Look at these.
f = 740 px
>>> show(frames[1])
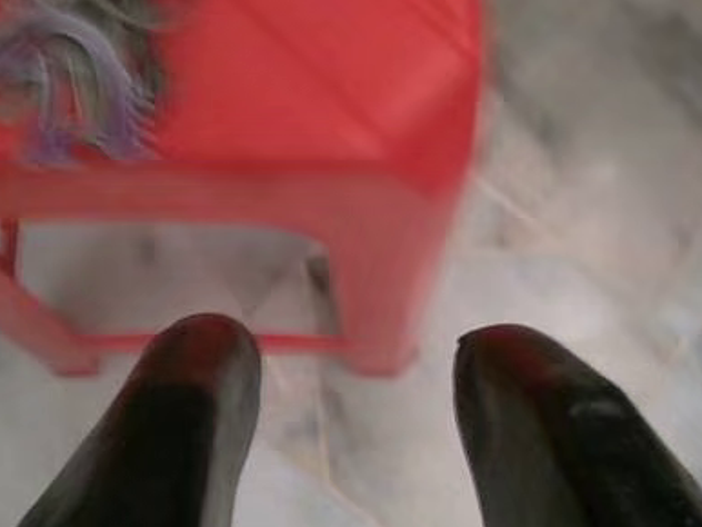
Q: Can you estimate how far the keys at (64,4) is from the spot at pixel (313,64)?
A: 8.2 centimeters
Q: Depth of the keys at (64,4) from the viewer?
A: 23.4 centimeters
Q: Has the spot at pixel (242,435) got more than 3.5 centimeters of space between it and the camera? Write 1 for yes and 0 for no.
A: 1
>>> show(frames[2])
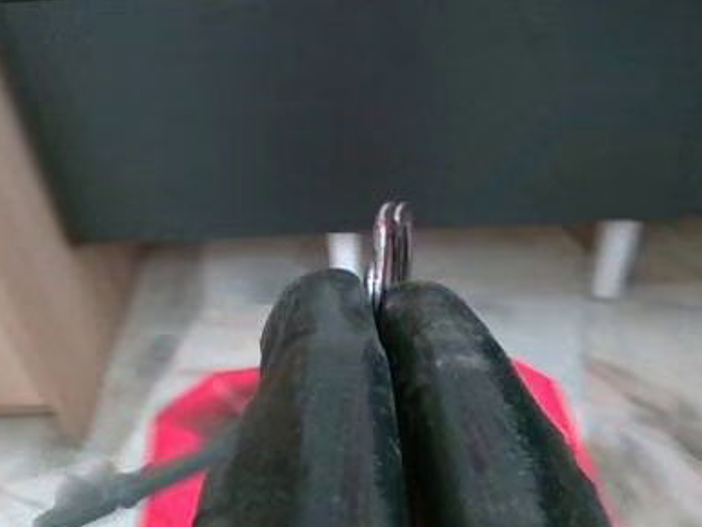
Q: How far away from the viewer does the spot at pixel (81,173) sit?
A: 90.0 centimeters
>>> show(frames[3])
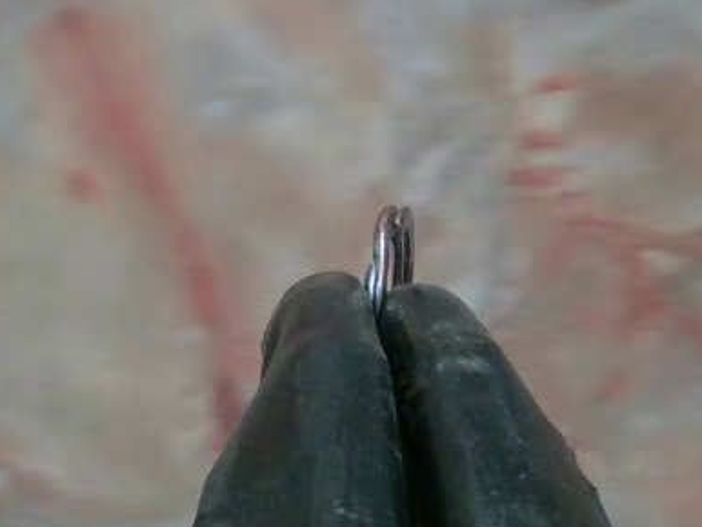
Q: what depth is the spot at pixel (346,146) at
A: 28.6 centimeters
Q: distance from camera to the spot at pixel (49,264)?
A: 27.2 centimeters
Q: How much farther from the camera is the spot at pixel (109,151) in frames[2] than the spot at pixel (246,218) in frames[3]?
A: 59.6 centimeters
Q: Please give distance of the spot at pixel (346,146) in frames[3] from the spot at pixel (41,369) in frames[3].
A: 15.4 centimeters
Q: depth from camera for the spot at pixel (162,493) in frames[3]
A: 34.9 centimeters
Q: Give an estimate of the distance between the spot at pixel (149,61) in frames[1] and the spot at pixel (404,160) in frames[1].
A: 8.9 centimeters
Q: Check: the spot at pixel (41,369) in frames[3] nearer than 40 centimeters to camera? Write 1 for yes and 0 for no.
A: 1
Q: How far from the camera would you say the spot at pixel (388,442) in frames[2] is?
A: 6.1 centimeters
